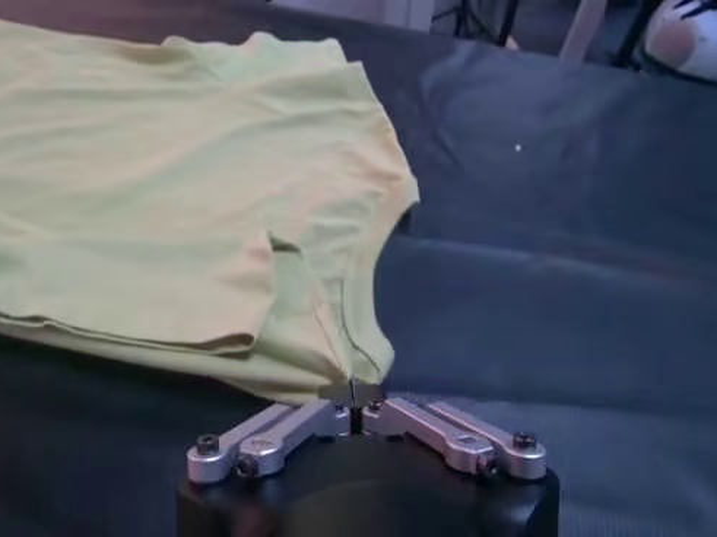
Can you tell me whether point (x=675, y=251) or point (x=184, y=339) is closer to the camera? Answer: point (x=184, y=339)
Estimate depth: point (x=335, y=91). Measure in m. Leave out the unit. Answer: 0.416
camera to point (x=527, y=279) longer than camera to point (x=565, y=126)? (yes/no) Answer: no
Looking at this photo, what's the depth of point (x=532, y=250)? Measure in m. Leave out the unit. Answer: 0.344
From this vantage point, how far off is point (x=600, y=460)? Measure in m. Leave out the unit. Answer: 0.247
